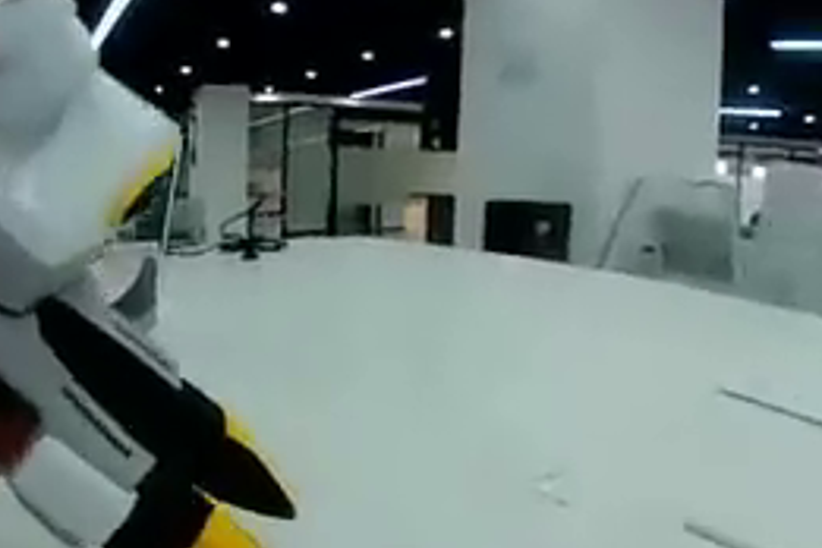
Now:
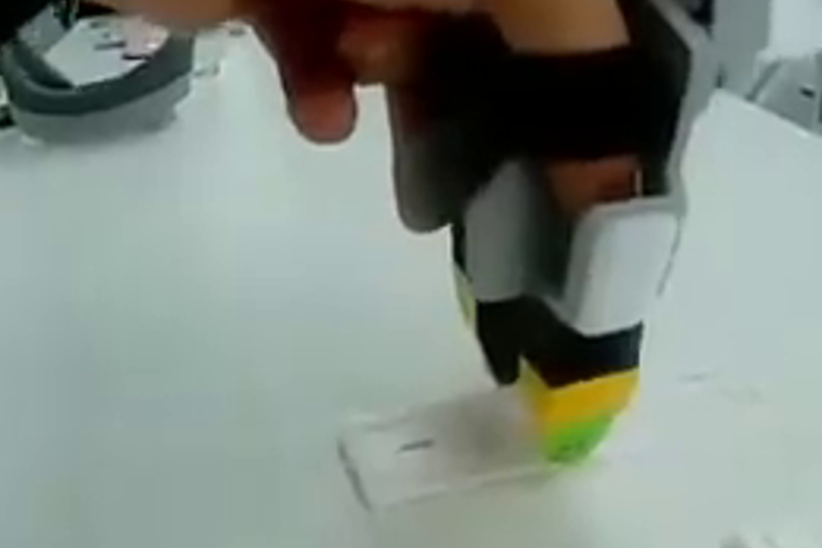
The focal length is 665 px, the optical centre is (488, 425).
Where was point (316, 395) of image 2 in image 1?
[370, 502]
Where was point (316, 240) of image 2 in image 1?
[315, 419]
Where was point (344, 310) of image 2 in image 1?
[362, 455]
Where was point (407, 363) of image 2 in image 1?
[424, 477]
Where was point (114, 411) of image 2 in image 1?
hidden
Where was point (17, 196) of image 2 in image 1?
hidden
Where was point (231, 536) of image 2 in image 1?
out of view
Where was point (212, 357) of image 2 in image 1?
hidden
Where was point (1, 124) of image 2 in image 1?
out of view
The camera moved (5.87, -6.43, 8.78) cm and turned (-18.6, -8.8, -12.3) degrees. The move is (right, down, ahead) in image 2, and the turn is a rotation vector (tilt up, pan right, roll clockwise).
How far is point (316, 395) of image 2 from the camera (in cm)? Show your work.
Match in image 1: (370, 502)
Lens distortion: small
With the camera's turn undone = (370, 502) rotated by (18.6, 8.8, 12.3) degrees = (482, 269)
Parallax in x = 482 - 316 = 166 px
Pixels from centre = 482 - 488 = -6 px
Depth = (focal length · move right - pixels from centre · move ahead) / parallax = (665 · 5.87 - (-6) · 8.78) / 166 = (3903.55 - (-52.68)) / 166 = 3956.23 / 166 = 23.8 cm
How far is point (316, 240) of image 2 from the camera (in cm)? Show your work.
Match in image 1: (315, 419)
Lens distortion: too large to triangulate
Estimated depth ≈ 33.0 cm
